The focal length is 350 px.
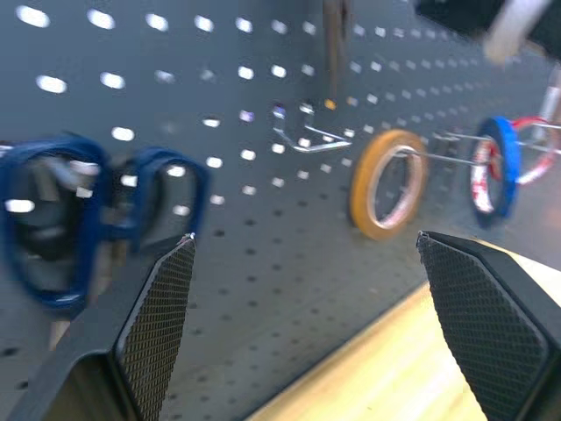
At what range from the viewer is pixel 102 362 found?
5.7cm

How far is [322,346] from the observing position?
35.6 cm

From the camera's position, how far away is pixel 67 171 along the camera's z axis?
132 mm

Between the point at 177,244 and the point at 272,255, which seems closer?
the point at 177,244

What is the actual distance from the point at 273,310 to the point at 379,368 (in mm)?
161

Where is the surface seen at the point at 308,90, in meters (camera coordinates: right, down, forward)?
(0.018, -0.076, 0.217)

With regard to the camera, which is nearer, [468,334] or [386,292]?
[468,334]

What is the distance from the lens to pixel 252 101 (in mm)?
194

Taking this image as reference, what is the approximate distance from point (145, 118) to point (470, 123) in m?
0.351

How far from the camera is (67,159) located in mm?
129

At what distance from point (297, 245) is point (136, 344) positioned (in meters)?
0.209

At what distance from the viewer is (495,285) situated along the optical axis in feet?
0.229

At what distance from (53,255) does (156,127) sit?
0.072 metres

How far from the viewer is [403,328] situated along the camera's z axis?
41.4 cm

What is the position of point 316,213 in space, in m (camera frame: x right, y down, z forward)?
(0.027, 0.001, 0.268)

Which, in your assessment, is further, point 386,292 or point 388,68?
point 386,292

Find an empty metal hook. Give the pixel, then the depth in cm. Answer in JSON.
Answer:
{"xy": [323, 147], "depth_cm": 23.8}

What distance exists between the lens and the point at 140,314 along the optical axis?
65mm
